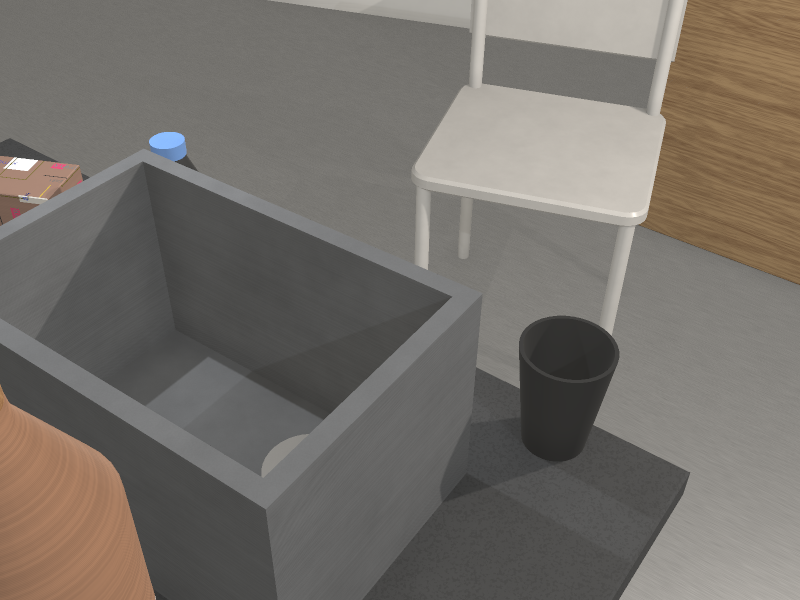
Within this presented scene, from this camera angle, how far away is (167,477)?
47.3 centimetres

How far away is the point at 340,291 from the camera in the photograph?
0.611m

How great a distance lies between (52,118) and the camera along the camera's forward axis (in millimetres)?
2764

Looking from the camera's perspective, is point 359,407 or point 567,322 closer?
point 359,407

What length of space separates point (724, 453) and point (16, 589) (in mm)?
1644

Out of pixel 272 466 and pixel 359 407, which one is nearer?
pixel 359 407

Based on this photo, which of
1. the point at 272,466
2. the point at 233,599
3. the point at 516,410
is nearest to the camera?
the point at 233,599

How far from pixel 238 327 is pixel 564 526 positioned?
292mm

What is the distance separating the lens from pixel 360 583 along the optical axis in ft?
1.852

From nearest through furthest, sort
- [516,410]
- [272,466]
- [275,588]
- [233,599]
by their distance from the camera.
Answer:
1. [275,588]
2. [233,599]
3. [272,466]
4. [516,410]

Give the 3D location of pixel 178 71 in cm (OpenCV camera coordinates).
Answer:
(-74.8, -77.2, 302.8)

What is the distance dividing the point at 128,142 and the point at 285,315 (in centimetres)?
217.0

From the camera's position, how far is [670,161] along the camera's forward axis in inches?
86.52

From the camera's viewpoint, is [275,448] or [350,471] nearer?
[350,471]

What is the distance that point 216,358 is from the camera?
0.747 m

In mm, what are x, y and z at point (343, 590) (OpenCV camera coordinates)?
(-34, 177, 545)

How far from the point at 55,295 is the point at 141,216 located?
89 mm

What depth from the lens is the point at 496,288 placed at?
2141mm

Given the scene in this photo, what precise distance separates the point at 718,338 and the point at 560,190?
0.640 metres

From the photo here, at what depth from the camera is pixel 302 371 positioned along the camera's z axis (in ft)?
2.269

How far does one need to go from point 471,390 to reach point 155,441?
0.225 m

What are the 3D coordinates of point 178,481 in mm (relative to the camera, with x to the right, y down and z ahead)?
(-115, 95, 467)

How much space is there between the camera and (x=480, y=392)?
0.724 metres
